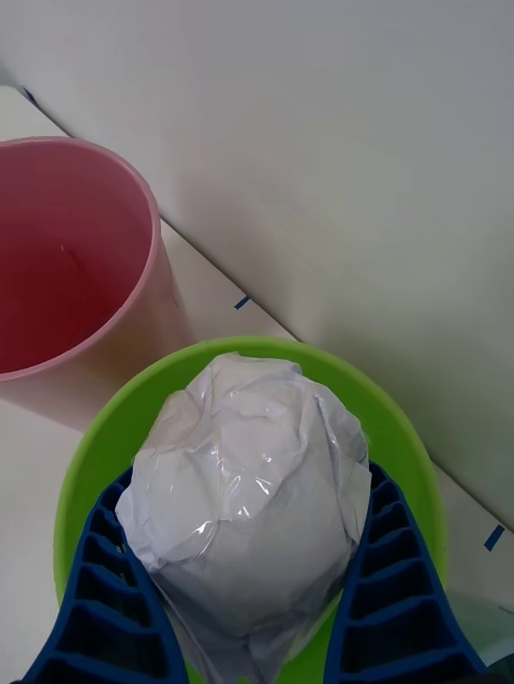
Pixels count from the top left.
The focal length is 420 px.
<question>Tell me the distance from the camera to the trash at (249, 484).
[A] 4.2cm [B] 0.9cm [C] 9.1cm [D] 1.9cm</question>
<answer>[C] 9.1cm</answer>
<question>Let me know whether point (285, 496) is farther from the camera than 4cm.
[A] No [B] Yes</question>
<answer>[B] Yes</answer>
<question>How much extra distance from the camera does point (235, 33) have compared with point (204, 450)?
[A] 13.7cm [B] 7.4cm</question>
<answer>[A] 13.7cm</answer>
